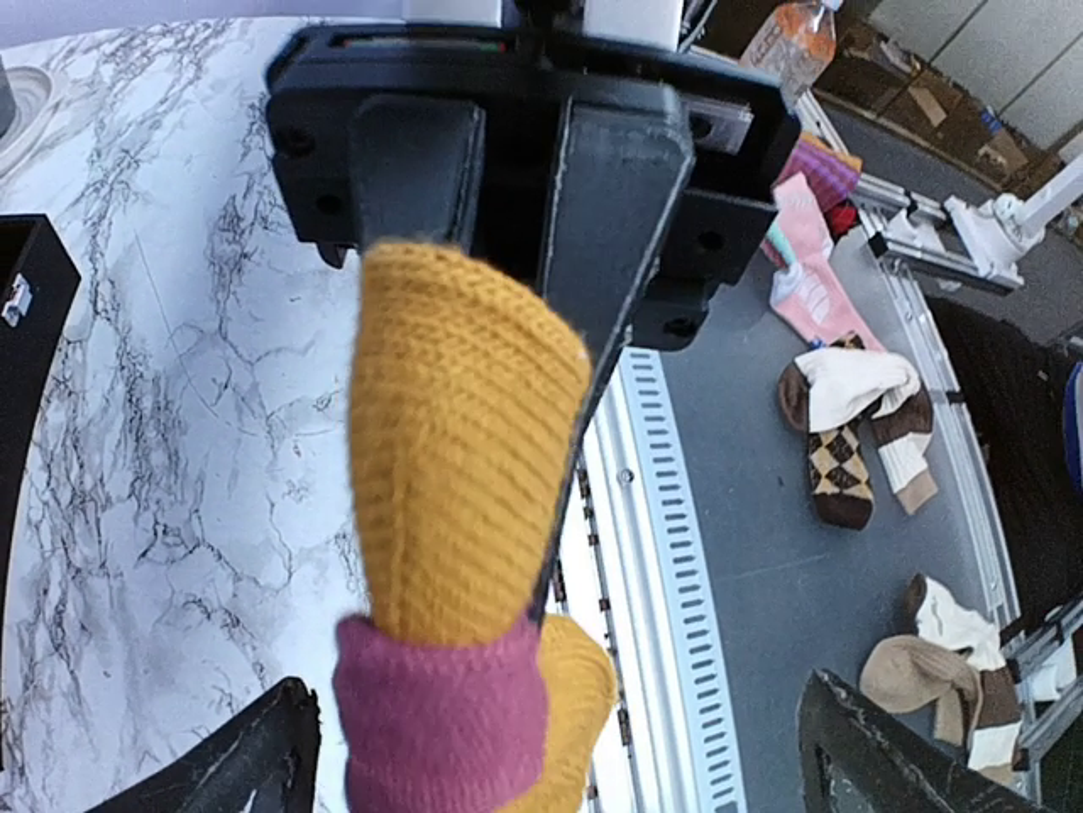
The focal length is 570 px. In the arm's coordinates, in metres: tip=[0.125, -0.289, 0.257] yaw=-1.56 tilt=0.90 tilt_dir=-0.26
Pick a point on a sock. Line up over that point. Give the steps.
Sock: at (840, 483)
Where the gripper would land: (424, 674)
Gap right in the image: about 0.340 m
Gap up in the image: about 0.141 m
Image right, in the arm's axes = (cos(yaw), sin(yaw)) = (cos(-1.56), sin(-1.56)) = (0.011, -1.000)
Image up, in the arm's axes = (-sin(yaw), cos(yaw)) = (1.000, 0.011)
Move = gap right * image right + gap up * image up = 0.340 * (0.011, -1.000) + 0.141 * (1.000, 0.011) = (0.145, -0.338) m
New position = tip + move = (0.125, -0.289) + (0.145, -0.338) = (0.270, -0.627) m
Distance to move = sqrt(0.145^2 + (-0.338)^2) = 0.368 m
Already lined up (within 0.02 m)? 0.368 >= 0.02, so no
